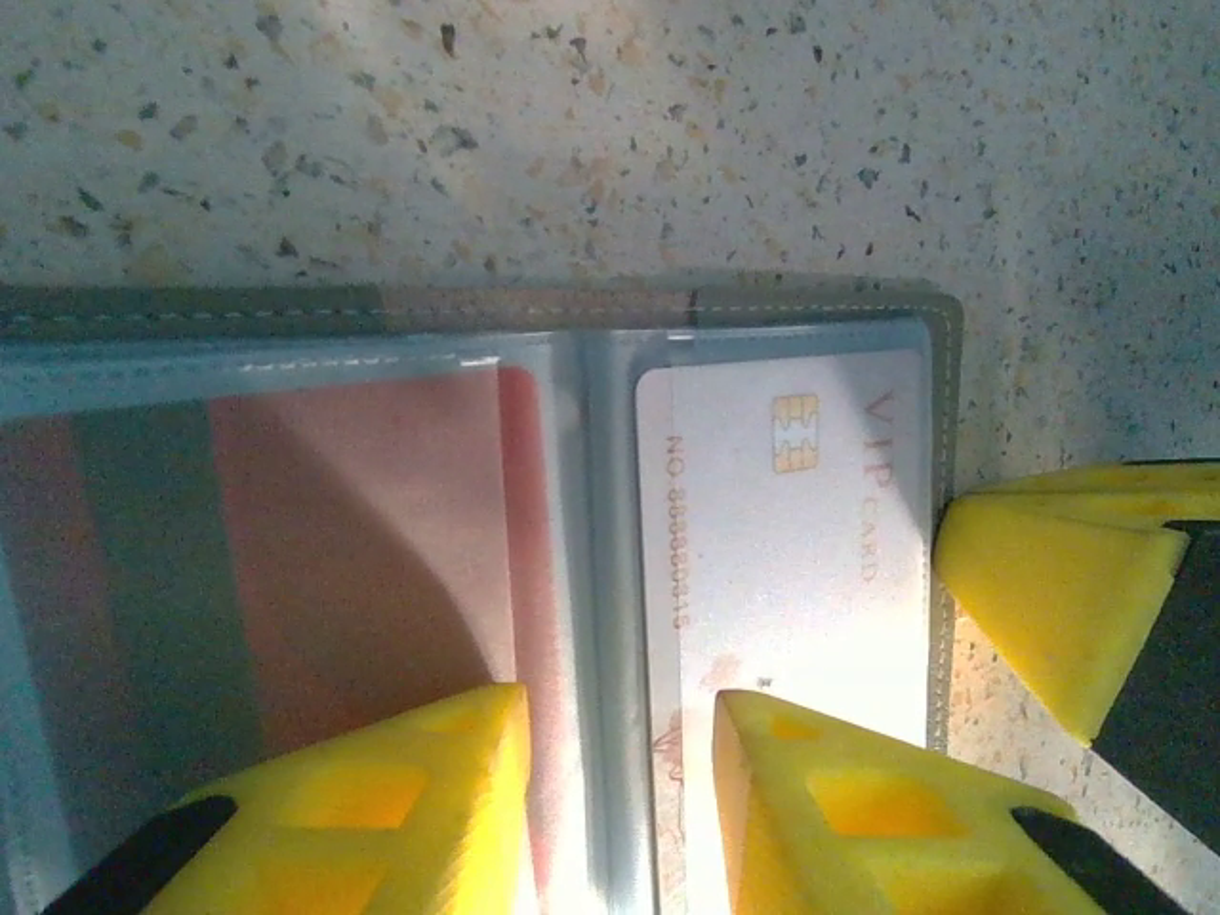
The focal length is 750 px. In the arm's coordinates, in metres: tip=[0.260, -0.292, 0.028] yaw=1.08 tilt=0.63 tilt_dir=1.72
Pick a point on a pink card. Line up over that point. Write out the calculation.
Pink card: at (363, 553)
Going straight down, the gripper lands at: (589, 704)
Offset right in the image ≈ -0.027 m
Offset up in the image ≈ 0.024 m
Image right, in the arm's axes = (cos(yaw), sin(yaw)) = (cos(1.08), sin(1.08)) = (0.471, 0.882)
Image up, in the arm's axes = (-sin(yaw), cos(yaw)) = (-0.882, 0.471)
Move = offset right × image right + offset up × image up = -0.027 × (0.471, 0.882) + 0.024 × (-0.882, 0.471) = (-0.034, -0.013) m
Target = tip + move = (0.260, -0.292) + (-0.034, -0.013) = (0.226, -0.305) m
Distance to move = √((-0.034)² + (-0.013)²) = 0.036 m
Lined up before the move (within 0.02 m)? 0.036 ≥ 0.02, so no
